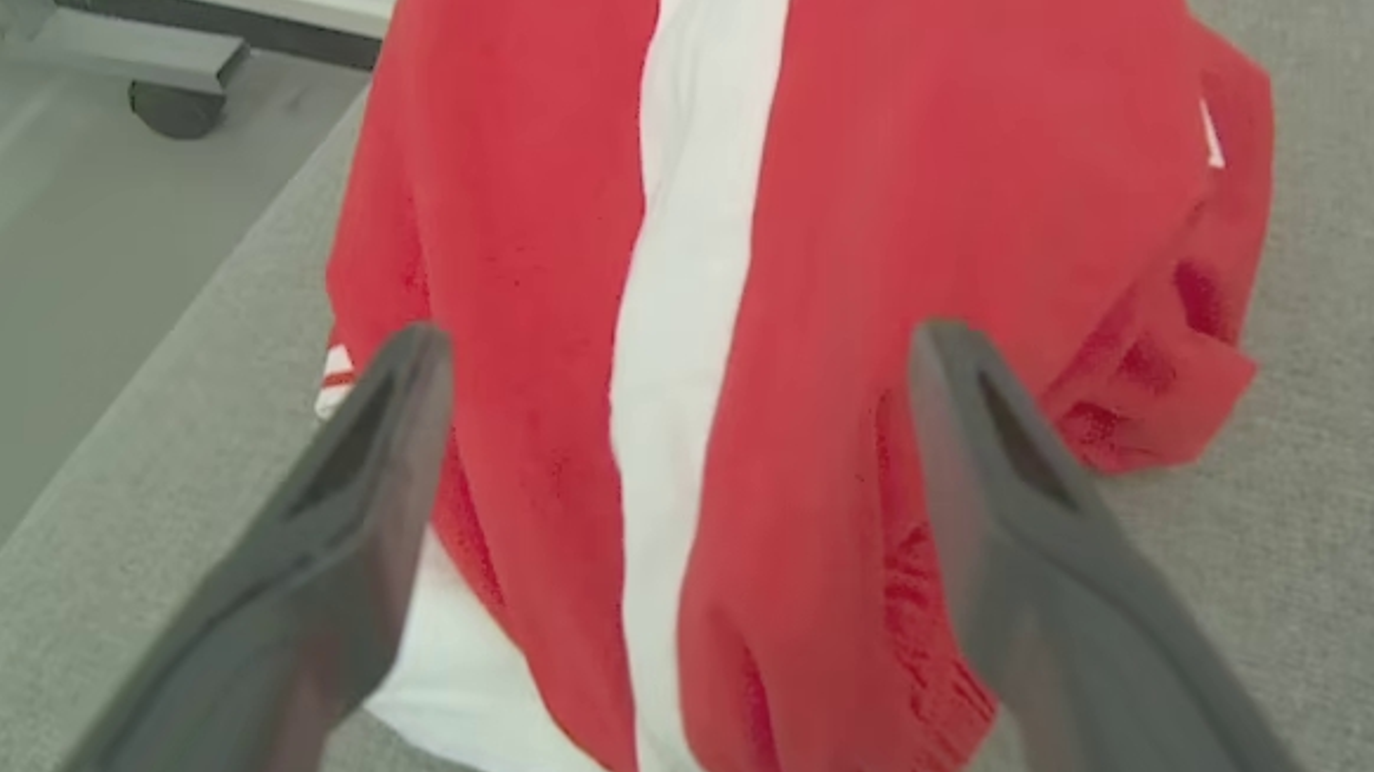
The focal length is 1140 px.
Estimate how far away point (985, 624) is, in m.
0.084
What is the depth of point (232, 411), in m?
0.286
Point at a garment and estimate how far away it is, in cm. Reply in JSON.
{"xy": [808, 88], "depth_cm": 18.6}
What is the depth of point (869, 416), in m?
0.145
